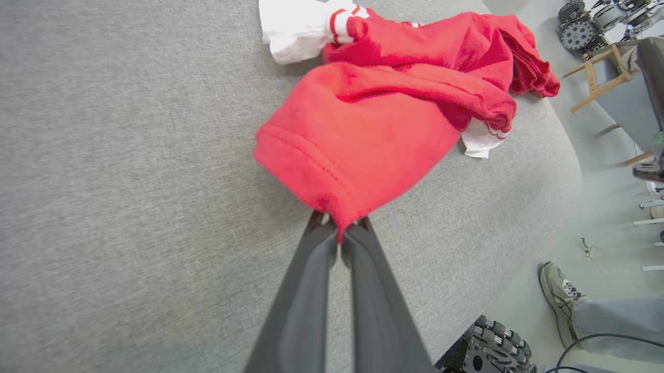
Camera distance of the surface at (511, 228)? Round it.

29 cm

Distance of the surface at (419, 250) from the lens? Round it.

21 cm

What depth does the camera see the surface at (97, 165) at? Round it.

13 cm

Determine whether the surface at (124, 185) is positioned farther from the camera than the surface at (569, 326). Answer yes or no.

no

Quick one: depth of the surface at (92, 99)? Round it.

14 cm

If I drew a straight line from the surface at (124, 185) to the surface at (246, 136), how long would it be? Round it.

7 cm

Not the pixel distance, the real one: how far is the surface at (92, 99) from the surface at (511, 228)? Round it.

40 cm

